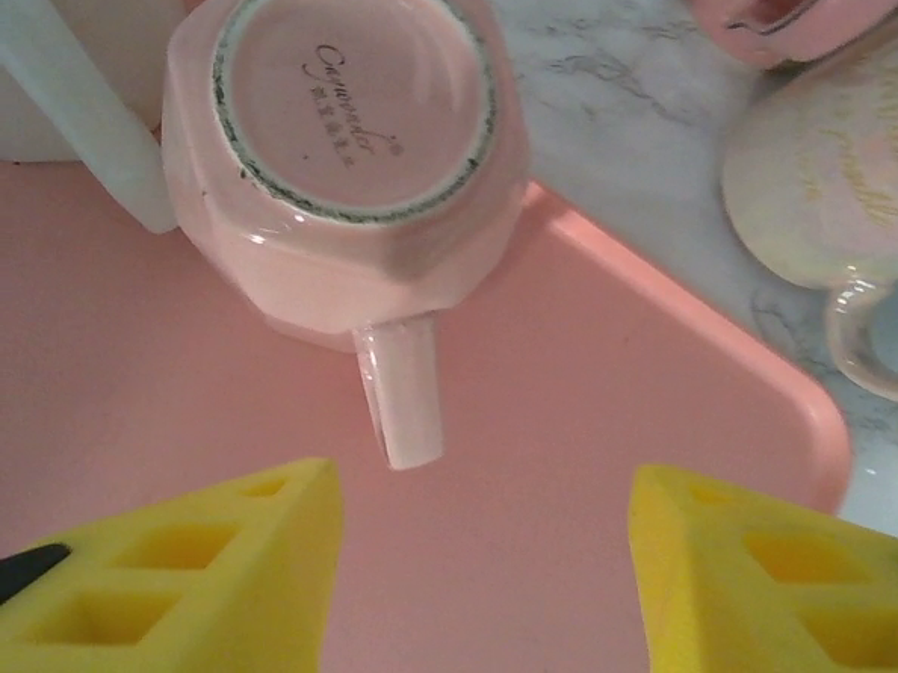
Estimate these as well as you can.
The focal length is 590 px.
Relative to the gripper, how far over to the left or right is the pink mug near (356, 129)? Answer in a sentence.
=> The sideways correction needed to align the end effector with the pink mug near (356, 129) is 0.023 metres left.
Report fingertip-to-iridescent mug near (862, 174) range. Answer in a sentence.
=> Measured at the fingertips, my distance to the iridescent mug near (862, 174) is 0.159 metres.
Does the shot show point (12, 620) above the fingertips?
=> No.
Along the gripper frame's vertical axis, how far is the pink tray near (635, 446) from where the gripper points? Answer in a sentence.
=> The TCP, moving up or down in the gripper's own frame to center on the pink tray near (635, 446), needs to go 0.084 metres down.
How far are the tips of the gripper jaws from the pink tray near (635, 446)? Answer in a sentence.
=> The separation between the fingertips and the pink tray near (635, 446) measures 0.144 metres.
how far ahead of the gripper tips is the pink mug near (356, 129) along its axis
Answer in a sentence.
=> The remaining forward travel before the fingers are even with the pink mug near (356, 129) is 0.033 metres.
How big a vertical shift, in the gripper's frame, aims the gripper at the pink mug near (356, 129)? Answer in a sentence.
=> In tool coordinates, the vertical delta from the gripper's pointing axis to the pink mug near (356, 129) is 0.050 metres up.
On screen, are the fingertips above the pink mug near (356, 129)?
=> No.
